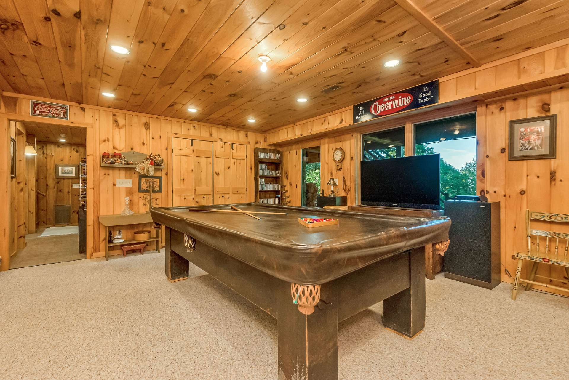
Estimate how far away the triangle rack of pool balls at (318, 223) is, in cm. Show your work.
Edge pixels: (298, 221), (338, 222)
Actual span ≈ 26.9 cm
Span in pixels = √((338 − 298)² + (222 − 221)²) = 40 px
Focal length ≈ 250 px
Distance = focal length × actual span / span in pixels = 250 × 26.9 / 40 = 168.1 cm
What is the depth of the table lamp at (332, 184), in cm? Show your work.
Edge pixels: (333, 178), (330, 196)
Actual span ≈ 32.3 cm
Span in pixels = √((333 − 330)² + (196 − 178)²) = 18 px
Distance = focal length × actual span / span in pixels = 250 × 32.3 / 18 = 448.6 cm
